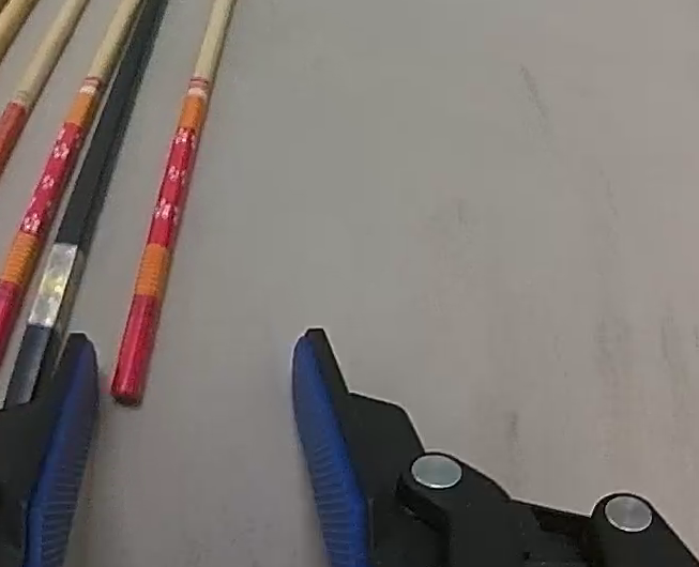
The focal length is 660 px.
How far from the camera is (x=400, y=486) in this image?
0.272ft

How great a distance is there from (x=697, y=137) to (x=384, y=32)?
10.2 centimetres

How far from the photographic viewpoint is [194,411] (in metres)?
0.123

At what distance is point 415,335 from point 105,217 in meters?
0.074

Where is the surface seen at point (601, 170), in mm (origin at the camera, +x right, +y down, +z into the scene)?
(68, -27, 166)

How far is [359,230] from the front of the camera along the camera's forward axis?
14.8 centimetres

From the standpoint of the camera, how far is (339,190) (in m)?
0.154

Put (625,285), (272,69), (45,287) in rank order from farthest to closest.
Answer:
(272,69) → (625,285) → (45,287)

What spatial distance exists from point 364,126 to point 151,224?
0.198 feet

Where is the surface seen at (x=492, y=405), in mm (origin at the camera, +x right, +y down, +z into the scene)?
(29, 25, 130)

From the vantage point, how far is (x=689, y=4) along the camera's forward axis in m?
0.216

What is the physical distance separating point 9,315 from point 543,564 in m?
0.111

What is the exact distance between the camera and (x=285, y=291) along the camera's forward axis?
138mm

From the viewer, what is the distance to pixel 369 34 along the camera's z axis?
0.185 meters

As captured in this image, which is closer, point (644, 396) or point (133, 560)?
point (133, 560)

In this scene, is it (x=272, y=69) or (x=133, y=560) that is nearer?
(x=133, y=560)

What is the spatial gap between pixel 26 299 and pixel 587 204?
0.443 feet

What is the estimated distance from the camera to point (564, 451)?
0.413ft

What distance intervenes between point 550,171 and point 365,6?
0.079 m

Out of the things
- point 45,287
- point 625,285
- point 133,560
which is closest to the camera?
point 133,560

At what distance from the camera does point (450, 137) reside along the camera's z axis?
166 millimetres

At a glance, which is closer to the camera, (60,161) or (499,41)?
(60,161)

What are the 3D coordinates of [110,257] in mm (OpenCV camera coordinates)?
(-52, -5, 138)
